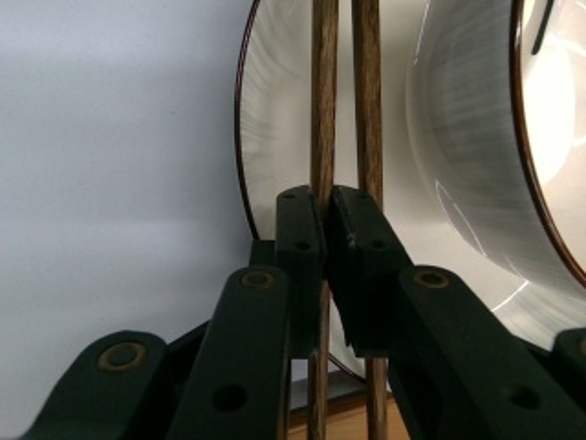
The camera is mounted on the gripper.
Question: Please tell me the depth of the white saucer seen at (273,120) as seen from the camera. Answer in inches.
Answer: Estimated at 4.7 in.

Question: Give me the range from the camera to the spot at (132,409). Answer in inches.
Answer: That's 2.0 in.

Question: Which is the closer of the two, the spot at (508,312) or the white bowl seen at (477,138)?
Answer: The white bowl seen at (477,138) is in front.

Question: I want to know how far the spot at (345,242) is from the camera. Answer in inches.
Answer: The spot at (345,242) sits about 3.3 in away.

